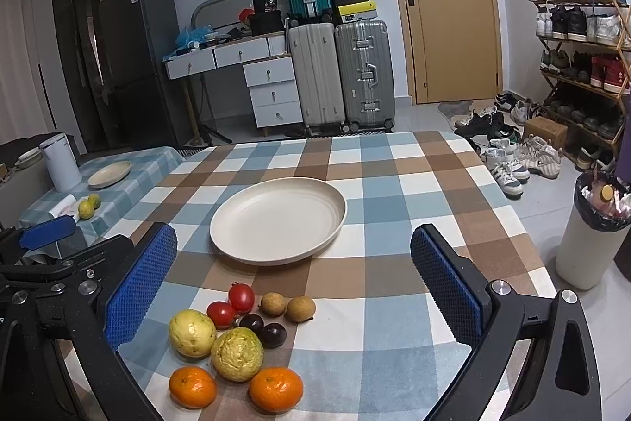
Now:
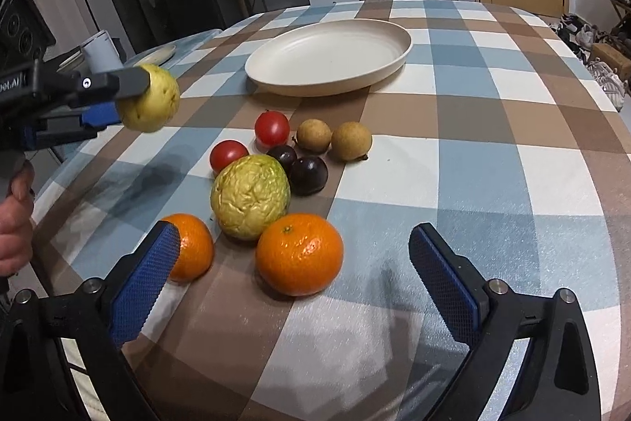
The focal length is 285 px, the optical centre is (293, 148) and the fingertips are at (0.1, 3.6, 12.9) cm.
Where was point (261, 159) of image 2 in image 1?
[243, 334]
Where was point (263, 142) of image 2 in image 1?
[236, 309]
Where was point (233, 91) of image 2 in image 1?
[200, 248]
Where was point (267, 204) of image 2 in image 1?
[252, 362]
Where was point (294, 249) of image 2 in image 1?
[275, 390]
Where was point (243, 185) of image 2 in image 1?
[235, 353]
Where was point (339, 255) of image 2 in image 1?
[301, 388]
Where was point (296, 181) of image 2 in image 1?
[266, 340]
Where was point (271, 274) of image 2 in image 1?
[262, 402]
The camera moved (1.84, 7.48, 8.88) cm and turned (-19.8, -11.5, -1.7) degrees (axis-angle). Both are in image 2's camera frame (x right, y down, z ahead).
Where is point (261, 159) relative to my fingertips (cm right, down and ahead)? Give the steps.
Same point in image 1: (243, 334)
Lens distortion: too large to triangulate
Depth ≈ 16.4 cm
Right of the camera = (x - centre x) · depth / focal length = (261 - 293) · 16.4 / 285 = -1.8 cm
Down from the camera = (y - centre y) · depth / focal length = (159 - 148) · 16.4 / 285 = 0.6 cm
Offset = (right, down, depth) - fingertips = (-1.8, 0.6, 16.4) - (0.1, 3.6, 12.9) = (-1.9, -3.0, 3.5) cm
Between the fingers? no
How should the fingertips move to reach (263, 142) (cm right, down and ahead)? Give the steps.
Same point in image 1: (236, 309)
Lens distortion: too large to triangulate
Depth ≈ 22.8 cm
Right of the camera = (x - centre x) · depth / focal length = (263 - 293) · 22.8 / 285 = -2.4 cm
Down from the camera = (y - centre y) · depth / focal length = (142 - 148) · 22.8 / 285 = -0.5 cm
Offset = (right, down, depth) - fingertips = (-2.4, -0.5, 22.8) - (0.1, 3.6, 12.9) = (-2.5, -4.1, 9.9) cm
Between the fingers? no
